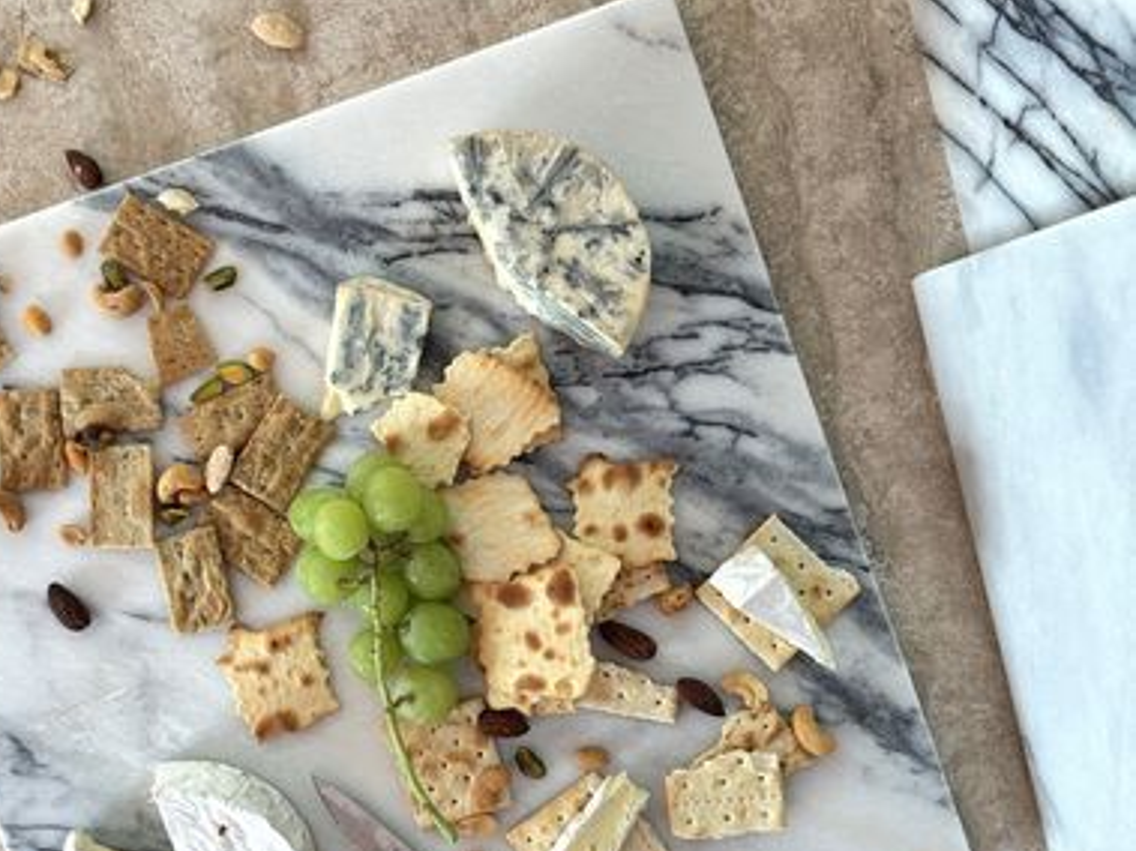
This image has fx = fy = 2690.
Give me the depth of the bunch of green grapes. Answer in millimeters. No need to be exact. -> About 1126 millimeters
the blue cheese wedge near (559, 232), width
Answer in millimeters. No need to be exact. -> About 66 millimeters
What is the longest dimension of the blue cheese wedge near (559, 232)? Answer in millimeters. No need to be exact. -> About 106 millimeters
